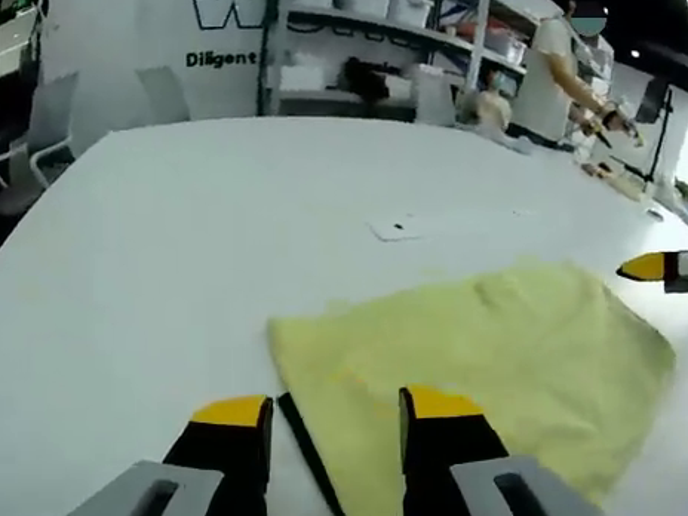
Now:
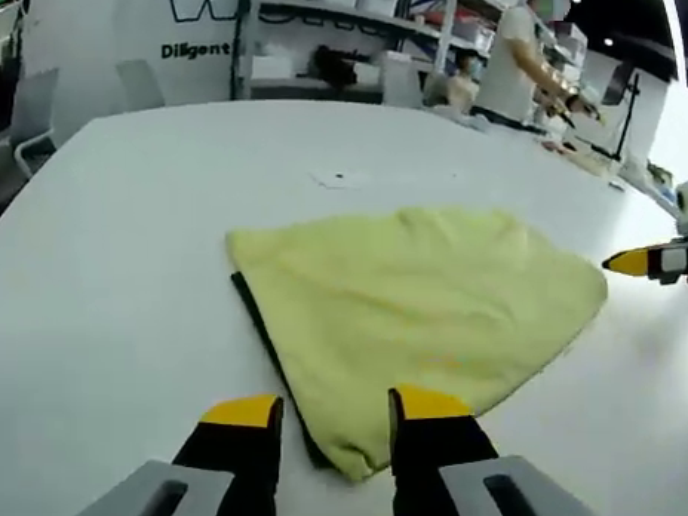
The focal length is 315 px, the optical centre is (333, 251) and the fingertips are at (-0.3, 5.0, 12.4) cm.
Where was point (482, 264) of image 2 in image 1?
[565, 349]
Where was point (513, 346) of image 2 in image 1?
[598, 457]
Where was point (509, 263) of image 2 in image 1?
[591, 344]
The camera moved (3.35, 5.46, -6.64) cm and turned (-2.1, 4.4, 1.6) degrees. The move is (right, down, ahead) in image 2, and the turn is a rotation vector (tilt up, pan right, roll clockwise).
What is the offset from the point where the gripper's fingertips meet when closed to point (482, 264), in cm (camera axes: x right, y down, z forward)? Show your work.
Same point in image 1: (565, 349)
Lens distortion: too large to triangulate
Estimated depth: about 27.7 cm
Right of the camera: about 14.3 cm
Down from the camera: about 1.3 cm
From the fingertips = (right, down, depth) - fingertips = (14.3, 1.3, 27.7) - (-0.3, 5.0, 12.4) = (14.6, -3.7, 15.3) cm
Is that point where the fingertips would close? no
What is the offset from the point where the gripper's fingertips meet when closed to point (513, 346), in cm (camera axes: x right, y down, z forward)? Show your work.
Same point in image 1: (598, 457)
Lens distortion: too large to triangulate
Estimated depth: about 19.5 cm
Right of the camera: about 13.2 cm
Down from the camera: about 6.9 cm
From the fingertips = (right, down, depth) - fingertips = (13.2, 6.9, 19.5) - (-0.3, 5.0, 12.4) = (13.5, 1.9, 7.1) cm
Is that point where the fingertips would close? no
